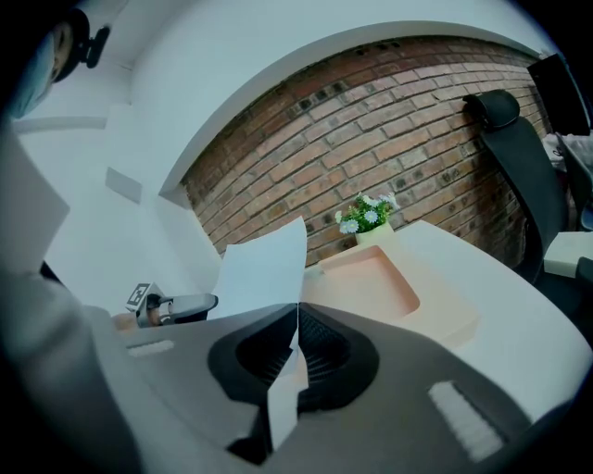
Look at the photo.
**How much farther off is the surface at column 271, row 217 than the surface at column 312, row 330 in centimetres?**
46.6 cm

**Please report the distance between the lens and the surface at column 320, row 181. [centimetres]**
46.4 cm

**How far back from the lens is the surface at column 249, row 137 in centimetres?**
46.8 cm

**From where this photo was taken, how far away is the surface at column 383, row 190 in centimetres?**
41.9 cm

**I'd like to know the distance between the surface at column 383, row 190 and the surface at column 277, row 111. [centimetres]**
47.3 cm

